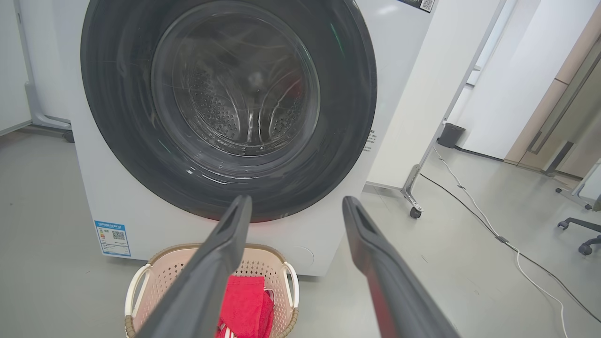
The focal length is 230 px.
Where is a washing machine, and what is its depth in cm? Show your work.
Position in the image: (235, 93)
Edges: (74, 137), (382, 137)
Size in the image = 382 - 74 = 308 px
True size ≈ 58.9 cm
Distance from the camera = focal length · true size / size in the image = 230 · 58.9 / 308 = 44.0 cm
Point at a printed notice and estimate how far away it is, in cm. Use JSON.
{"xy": [111, 231], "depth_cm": 51.4}
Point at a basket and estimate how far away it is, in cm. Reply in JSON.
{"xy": [264, 262], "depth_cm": 50.6}
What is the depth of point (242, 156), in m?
0.466
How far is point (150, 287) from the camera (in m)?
0.428
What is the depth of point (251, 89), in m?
0.429
